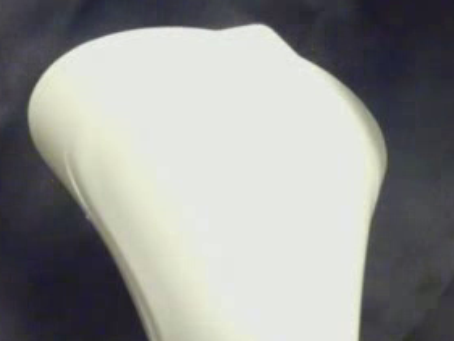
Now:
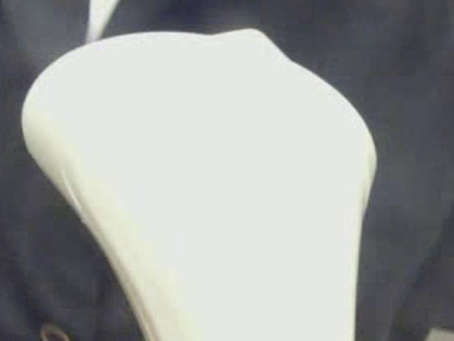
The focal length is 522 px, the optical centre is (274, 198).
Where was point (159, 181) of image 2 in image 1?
moved
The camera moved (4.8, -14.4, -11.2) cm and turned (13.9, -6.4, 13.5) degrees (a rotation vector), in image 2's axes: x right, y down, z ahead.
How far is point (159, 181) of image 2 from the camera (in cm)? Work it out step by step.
Match in image 1: it moved, so can't triangulate
Depth ≈ 11.4 cm
